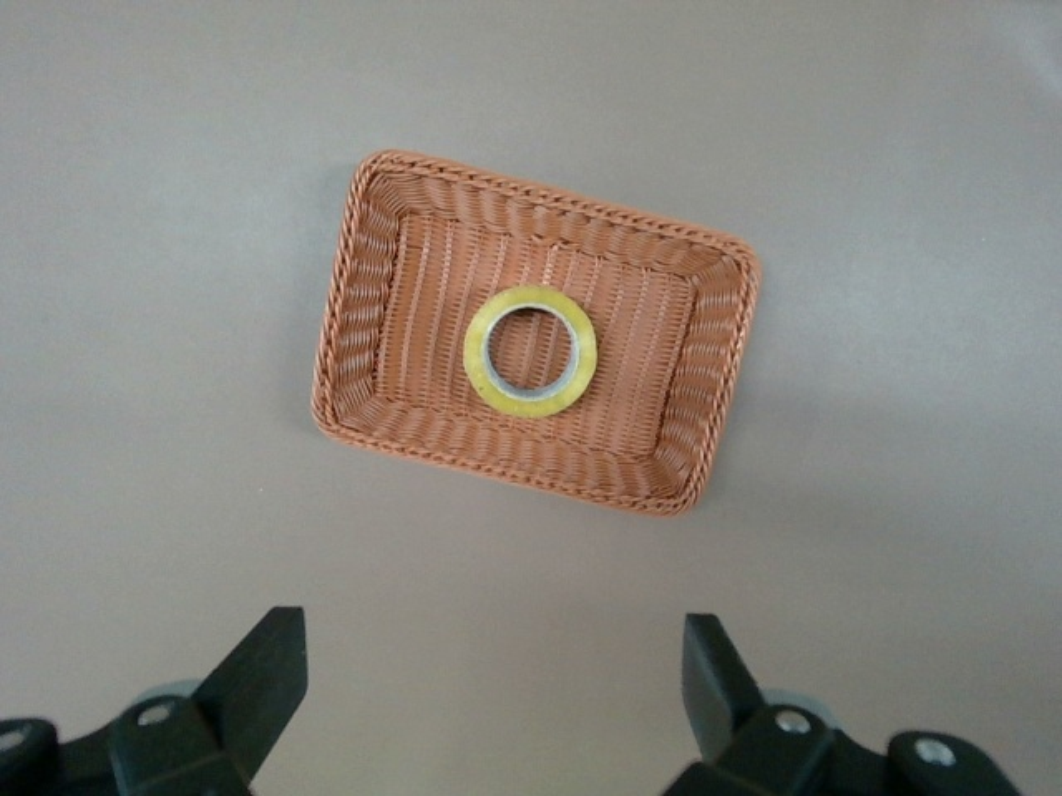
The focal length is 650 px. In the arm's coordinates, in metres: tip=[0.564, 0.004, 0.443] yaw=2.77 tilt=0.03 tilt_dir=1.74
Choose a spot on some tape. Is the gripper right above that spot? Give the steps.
Tape: at (540, 402)
Going straight down, the gripper lands at: (518, 418)
Error right in the picture ≈ 0.020 m
Error up in the picture ≈ 0.021 m
Picture right, in the arm's axes = (cos(yaw), sin(yaw)) = (cos(2.77), sin(2.77)) = (-0.932, 0.363)
Picture up, in the arm's axes = (-sin(yaw), cos(yaw)) = (-0.363, -0.932)
Move = error right · picture right + error up · picture up = 0.020 · (-0.932, 0.363) + 0.021 · (-0.363, -0.932) = (-0.026, -0.012) m
Goal = tip + move = (0.564, 0.004) + (-0.026, -0.012) = (0.538, -0.008) m
Distance to move = √((-0.026)² + (-0.012)²) = 0.029 m
Lined up (within 0.02 m)? 0.029 ≥ 0.02, so no
